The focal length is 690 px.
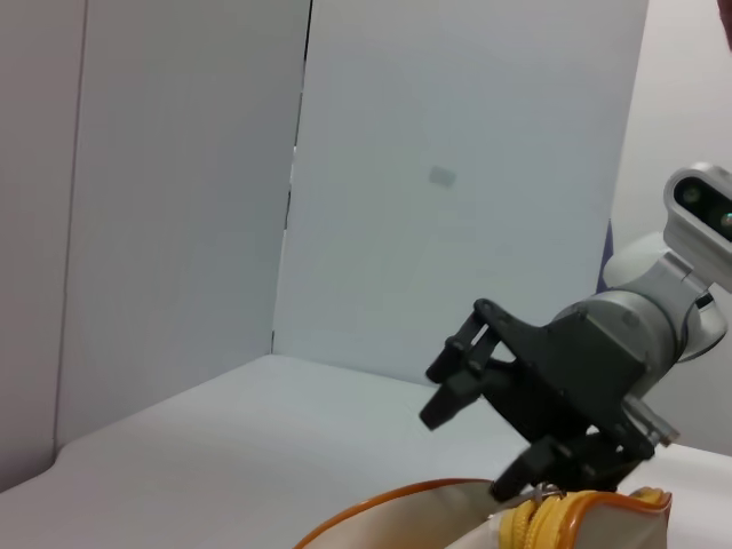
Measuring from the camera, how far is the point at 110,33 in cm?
56.5

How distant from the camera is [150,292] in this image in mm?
671

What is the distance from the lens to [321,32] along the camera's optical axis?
902 mm

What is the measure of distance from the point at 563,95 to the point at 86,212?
55.1 cm

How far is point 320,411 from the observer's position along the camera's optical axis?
75.4cm

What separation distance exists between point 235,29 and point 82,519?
0.506 meters

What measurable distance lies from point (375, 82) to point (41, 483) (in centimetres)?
60.0

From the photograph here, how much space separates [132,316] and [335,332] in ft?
1.111

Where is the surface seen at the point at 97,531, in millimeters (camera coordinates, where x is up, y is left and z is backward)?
(-169, 173, -469)

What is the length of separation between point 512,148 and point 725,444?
4.244 ft

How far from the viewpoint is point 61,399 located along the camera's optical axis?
577 millimetres

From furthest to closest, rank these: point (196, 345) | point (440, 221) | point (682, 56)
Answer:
point (682, 56) > point (440, 221) > point (196, 345)

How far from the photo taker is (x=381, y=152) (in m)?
0.895

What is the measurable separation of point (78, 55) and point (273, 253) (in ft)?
1.382

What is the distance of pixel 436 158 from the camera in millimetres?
875

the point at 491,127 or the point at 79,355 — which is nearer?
the point at 79,355

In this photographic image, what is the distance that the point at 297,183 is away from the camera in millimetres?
932

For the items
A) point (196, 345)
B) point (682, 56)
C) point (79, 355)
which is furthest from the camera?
point (682, 56)

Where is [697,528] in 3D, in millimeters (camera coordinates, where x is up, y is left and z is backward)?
(-209, -281, -584)

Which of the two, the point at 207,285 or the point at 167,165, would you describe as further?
the point at 207,285

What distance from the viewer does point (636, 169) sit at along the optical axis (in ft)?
5.753

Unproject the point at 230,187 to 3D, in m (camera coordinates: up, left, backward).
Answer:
(0.102, 0.144, -0.786)

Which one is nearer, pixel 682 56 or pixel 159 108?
pixel 159 108
